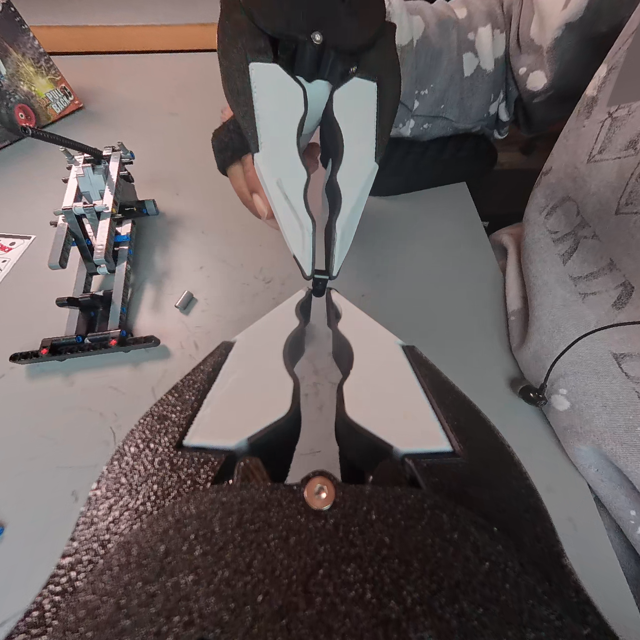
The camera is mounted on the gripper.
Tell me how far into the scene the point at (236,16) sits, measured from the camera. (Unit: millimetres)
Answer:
123 millimeters
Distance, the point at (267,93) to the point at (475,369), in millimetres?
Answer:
213 millimeters
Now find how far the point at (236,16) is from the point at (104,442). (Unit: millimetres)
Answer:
252 millimeters
